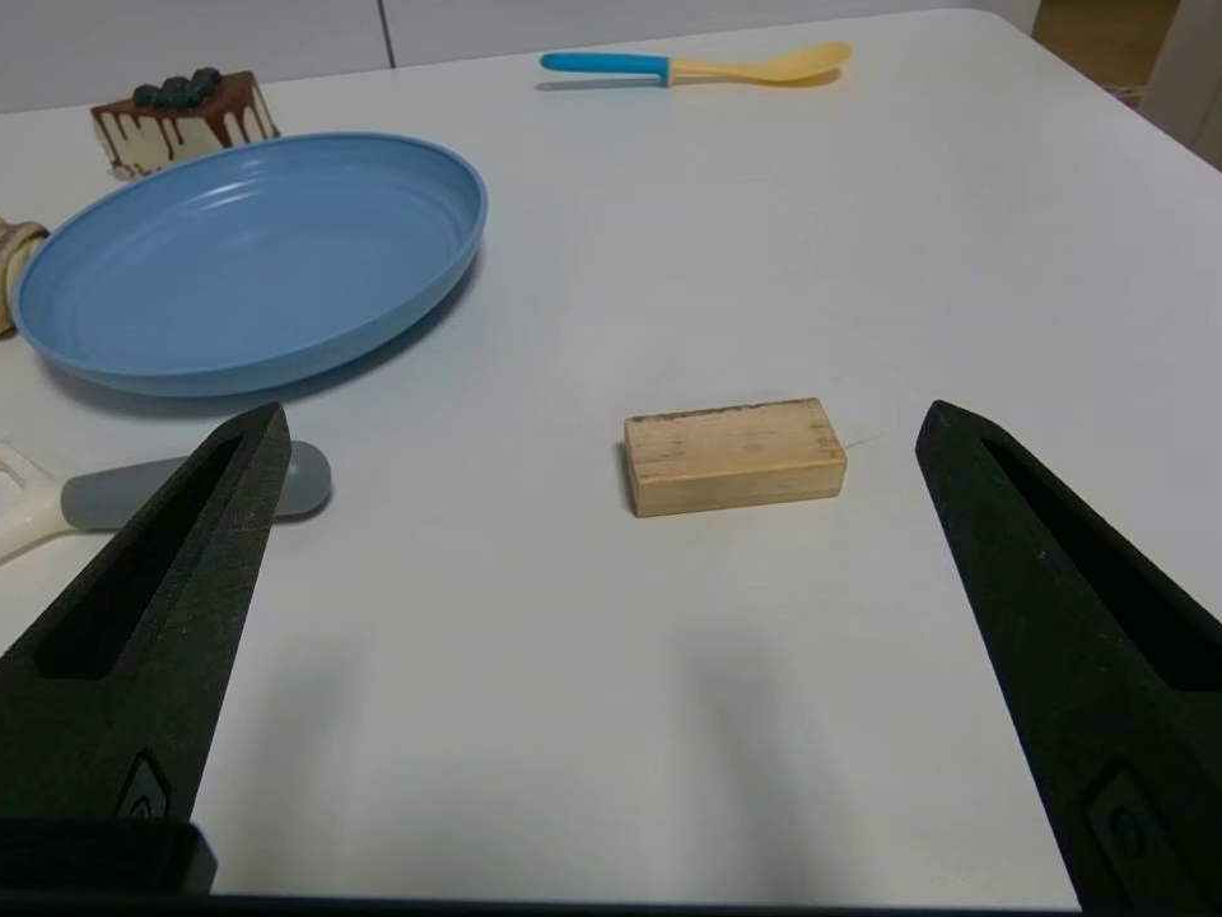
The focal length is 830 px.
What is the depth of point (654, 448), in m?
0.25
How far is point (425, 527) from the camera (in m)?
0.25
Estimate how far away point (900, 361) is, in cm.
28.6
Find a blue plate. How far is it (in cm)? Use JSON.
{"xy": [265, 259], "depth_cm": 37.9}
